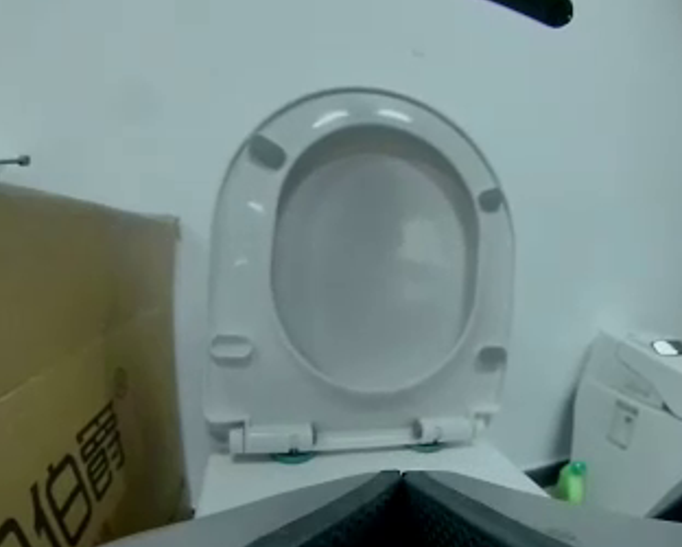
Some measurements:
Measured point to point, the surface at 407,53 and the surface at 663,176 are 0.844 meters apart.
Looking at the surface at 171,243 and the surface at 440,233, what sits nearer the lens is the surface at 440,233.
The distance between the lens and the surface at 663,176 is 0.703 meters.
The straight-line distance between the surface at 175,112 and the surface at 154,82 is 0.070 meters.
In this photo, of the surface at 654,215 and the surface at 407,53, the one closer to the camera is the surface at 407,53.
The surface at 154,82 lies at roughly 0.495 meters from the camera.
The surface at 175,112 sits 0.508 meters from the camera.
